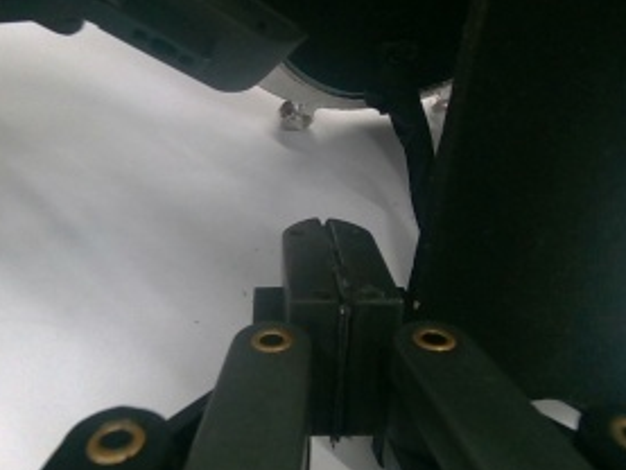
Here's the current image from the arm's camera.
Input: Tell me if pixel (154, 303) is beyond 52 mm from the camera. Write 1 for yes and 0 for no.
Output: 1
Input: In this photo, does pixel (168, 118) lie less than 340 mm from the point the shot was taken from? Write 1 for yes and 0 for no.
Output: 1
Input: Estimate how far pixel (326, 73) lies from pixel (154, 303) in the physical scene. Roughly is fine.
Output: about 78 mm
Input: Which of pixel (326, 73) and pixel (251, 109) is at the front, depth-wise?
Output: pixel (326, 73)
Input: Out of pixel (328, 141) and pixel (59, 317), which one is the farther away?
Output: pixel (328, 141)
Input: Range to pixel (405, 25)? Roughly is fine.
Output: about 133 mm
